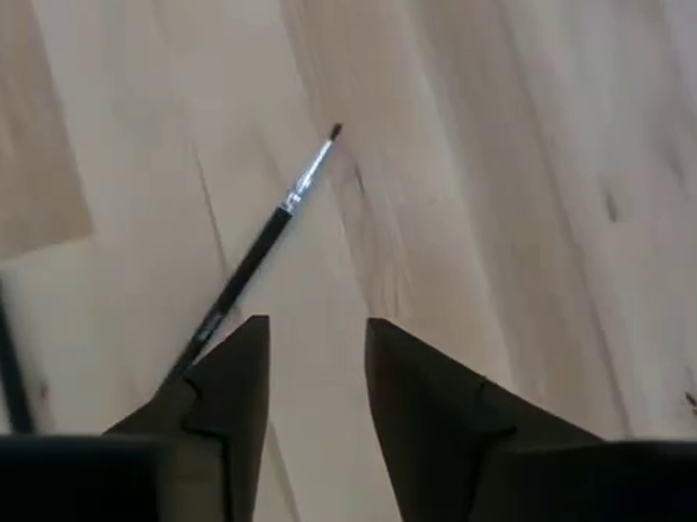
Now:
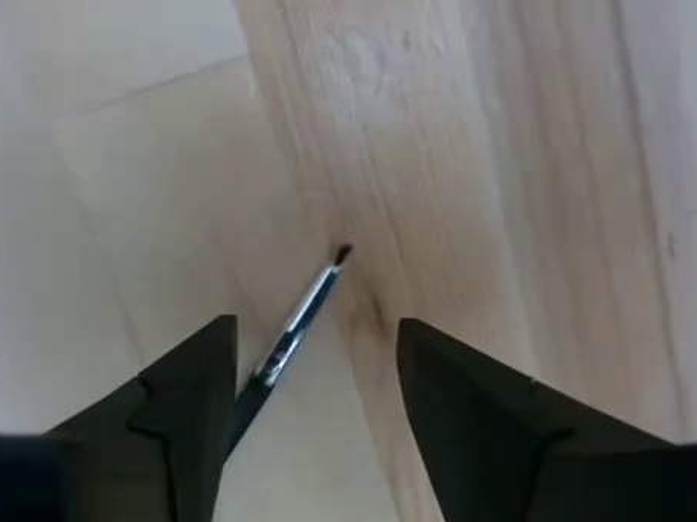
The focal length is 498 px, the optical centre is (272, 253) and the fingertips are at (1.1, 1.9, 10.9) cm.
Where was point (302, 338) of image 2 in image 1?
[309, 187]
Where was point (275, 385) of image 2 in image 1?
[292, 215]
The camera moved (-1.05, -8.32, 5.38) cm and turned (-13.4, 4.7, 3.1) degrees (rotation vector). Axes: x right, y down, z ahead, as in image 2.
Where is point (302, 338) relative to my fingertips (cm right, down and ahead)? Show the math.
In image 1: (309, 187)
Lens distortion: small
Corrected for the turn = (309, 187) rotated by (13.4, -4.7, -3.1) degrees = (262, 62)
Disparity in y = 62 - 338 = -276 px
Pixels from centre = 62 - 253 = -191 px
Depth = (focal length * move down - pixels from centre * move ahead) / disparity = (498 * (-8.32) - (-191) * 5.38) / (-276) = (-4143.36 - (-1027.58)) / (-276) = -3115.78 / (-276) = 11.3 cm
Right of the camera = (x - centre x) * depth / focal length = (302 - 272) * 11.3 / 498 = 0.7 cm
Down from the camera = (y - centre y) * depth / focal length = (338 - 253) * 11.3 / 498 = 1.9 cm
Offset = (right, down, depth) - fingertips = (0.7, 1.9, 11.3) - (1.1, 1.9, 10.9) = (-0.4, 0.0, 0.4) cm
Between the fingers? yes
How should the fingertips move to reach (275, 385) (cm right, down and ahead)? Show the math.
In image 1: (292, 215)
Lens distortion: small
Corrected for the turn = (292, 215) rotated by (13.4, -4.7, -3.1) degrees = (245, 93)
Disparity in y = 93 - 385 = -292 px
Pixels from centre = 93 - 253 = -160 px
Depth = (focal length * move down - pixels from centre * move ahead) / disparity = (498 * (-8.32) - (-160) * 5.38) / (-292) = (-4143.36 - (-860.8)) / (-292) = -3282.56 / (-292) = 11.2 cm
Right of the camera = (x - centre x) * depth / focal length = (275 - 272) * 11.2 / 498 = 0.1 cm
Down from the camera = (y - centre y) * depth / focal length = (385 - 253) * 11.2 / 498 = 3.0 cm
Offset = (right, down, depth) - fingertips = (0.1, 3.0, 11.2) - (1.1, 1.9, 10.9) = (-1.0, 1.1, 0.3) cm
Between the fingers? maybe
